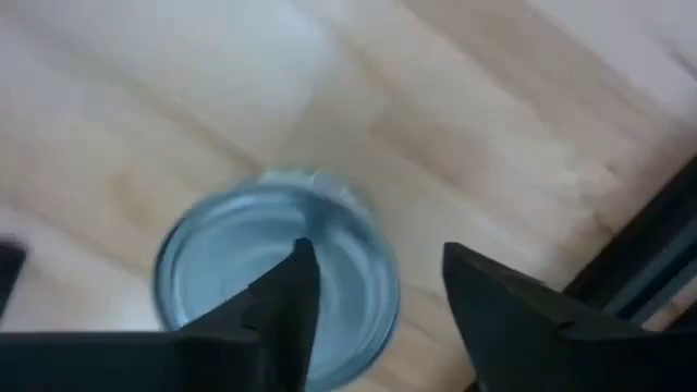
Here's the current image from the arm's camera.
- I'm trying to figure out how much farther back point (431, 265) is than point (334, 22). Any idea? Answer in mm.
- Roughly 28 millimeters.
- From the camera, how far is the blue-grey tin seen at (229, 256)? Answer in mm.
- Maybe 110 millimeters.
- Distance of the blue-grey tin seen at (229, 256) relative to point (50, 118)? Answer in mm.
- Around 88 millimeters.
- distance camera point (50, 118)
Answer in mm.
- Somewhere near 128 millimeters.
